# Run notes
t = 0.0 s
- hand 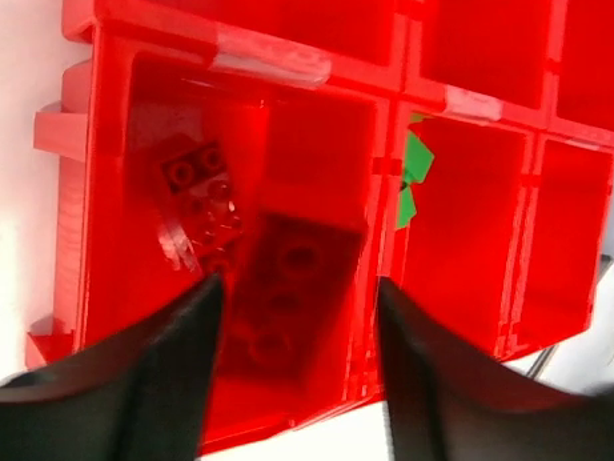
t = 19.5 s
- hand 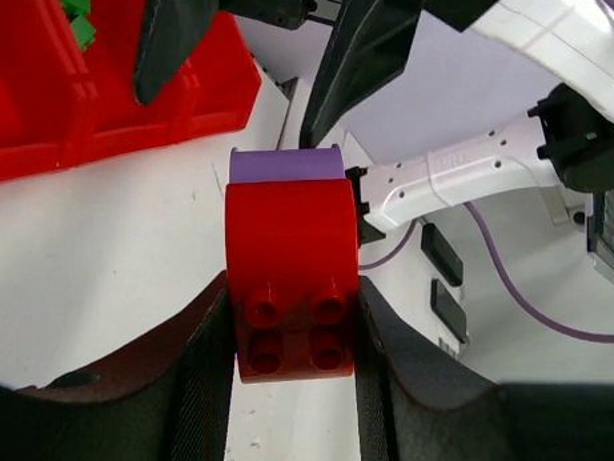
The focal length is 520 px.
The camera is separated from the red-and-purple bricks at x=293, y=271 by 13cm.
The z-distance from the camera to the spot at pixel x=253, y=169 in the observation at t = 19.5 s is 14cm.
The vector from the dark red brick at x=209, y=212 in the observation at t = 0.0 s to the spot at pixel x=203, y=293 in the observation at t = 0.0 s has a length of 12cm.
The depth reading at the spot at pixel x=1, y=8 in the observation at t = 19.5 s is 40cm.
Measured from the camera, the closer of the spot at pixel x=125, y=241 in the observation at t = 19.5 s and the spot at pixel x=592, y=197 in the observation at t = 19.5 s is the spot at pixel x=125, y=241 in the observation at t = 19.5 s.
